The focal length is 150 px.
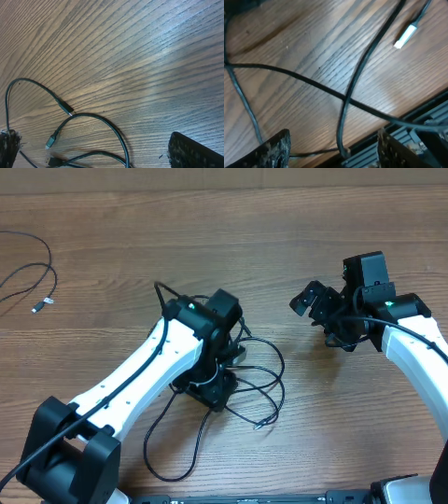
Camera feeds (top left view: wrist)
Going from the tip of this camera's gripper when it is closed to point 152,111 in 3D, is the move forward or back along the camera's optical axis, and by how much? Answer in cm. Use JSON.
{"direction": "forward", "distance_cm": 9.7}

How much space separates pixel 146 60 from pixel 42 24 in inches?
6.78

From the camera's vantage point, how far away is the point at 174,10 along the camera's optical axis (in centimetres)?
15.8

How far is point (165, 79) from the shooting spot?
0.177 meters

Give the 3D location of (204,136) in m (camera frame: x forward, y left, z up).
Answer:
(0.175, -0.100, -0.057)

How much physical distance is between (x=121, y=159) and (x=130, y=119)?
6.9cm

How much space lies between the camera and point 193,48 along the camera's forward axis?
0.159 metres

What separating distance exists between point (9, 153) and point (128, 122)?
0.503 ft

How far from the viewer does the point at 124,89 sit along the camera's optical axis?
19.9cm

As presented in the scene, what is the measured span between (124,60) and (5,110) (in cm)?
32.0

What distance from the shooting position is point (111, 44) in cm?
19.2

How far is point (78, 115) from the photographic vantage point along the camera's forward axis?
0.788 feet

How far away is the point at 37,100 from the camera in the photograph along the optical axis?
277 millimetres

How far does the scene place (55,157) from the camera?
11.57 inches

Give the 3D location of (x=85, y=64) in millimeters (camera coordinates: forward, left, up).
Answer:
(214, 38, 28)

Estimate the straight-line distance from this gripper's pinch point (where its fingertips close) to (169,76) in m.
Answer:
0.117

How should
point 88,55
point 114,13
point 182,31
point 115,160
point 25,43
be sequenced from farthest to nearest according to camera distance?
point 25,43
point 115,160
point 88,55
point 114,13
point 182,31

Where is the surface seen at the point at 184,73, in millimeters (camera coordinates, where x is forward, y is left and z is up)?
(168, -76, 11)

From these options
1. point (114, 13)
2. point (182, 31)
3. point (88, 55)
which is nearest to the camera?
point (182, 31)

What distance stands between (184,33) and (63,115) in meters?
0.212

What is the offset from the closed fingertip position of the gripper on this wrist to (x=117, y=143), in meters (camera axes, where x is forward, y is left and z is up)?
(0.130, -0.018, -0.054)

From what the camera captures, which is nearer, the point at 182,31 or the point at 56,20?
the point at 182,31

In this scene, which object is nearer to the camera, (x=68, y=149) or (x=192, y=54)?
(x=192, y=54)

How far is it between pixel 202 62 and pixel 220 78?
0.072 feet

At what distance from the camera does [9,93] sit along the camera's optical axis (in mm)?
312

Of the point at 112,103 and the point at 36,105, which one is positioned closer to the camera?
the point at 112,103

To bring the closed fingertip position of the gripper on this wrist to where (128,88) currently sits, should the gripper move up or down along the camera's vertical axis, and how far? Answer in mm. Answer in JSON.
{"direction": "up", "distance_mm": 28}
